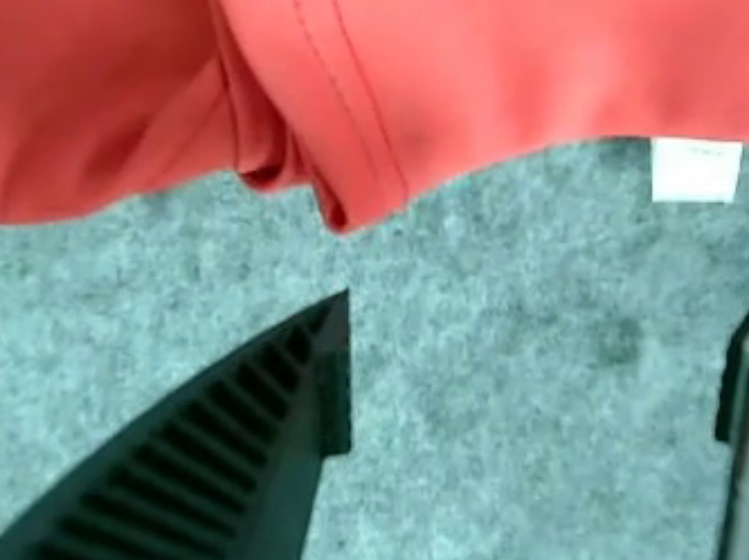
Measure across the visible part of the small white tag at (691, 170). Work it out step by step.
Actual size ≈ 1.6 cm
Endpoints: (651, 170), (738, 170)
Size in the image = 738 - 651 = 87 px
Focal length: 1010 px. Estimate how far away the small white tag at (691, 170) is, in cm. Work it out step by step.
Depth = focal length · actual size / size in the image = 1010 · 1.6 / 87 = 18.6 cm
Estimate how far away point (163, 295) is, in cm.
19.8
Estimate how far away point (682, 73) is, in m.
0.161
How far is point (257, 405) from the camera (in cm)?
10.8
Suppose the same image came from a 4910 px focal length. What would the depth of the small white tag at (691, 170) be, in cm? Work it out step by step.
Depth = focal length · actual size / size in the image = 4910 · 1.6 / 87 = 90.3 cm
